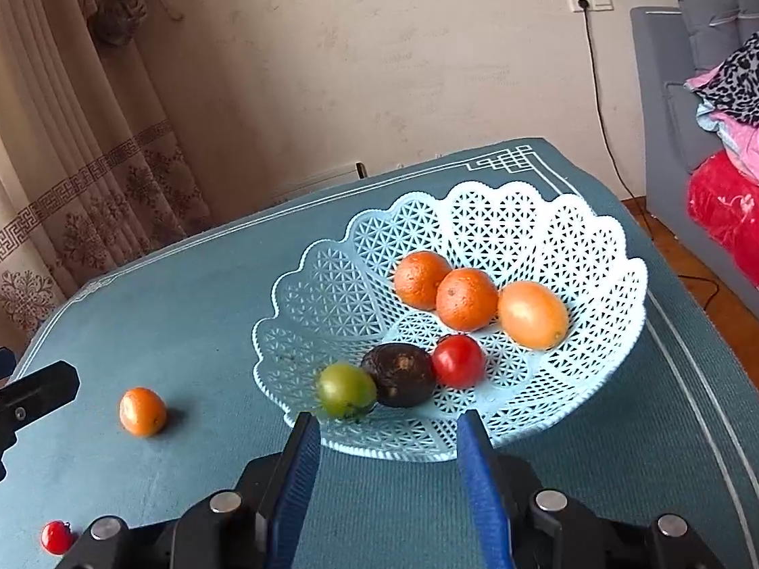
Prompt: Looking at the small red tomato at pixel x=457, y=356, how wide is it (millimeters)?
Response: 28 mm.

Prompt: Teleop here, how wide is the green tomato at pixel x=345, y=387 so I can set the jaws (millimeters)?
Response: 29 mm.

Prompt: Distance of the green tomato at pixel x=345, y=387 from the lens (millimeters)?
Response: 197 mm.

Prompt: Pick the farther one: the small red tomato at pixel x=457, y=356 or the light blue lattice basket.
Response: The light blue lattice basket.

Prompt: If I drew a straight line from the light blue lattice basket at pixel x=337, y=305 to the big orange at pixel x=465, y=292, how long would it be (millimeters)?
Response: 92 mm.

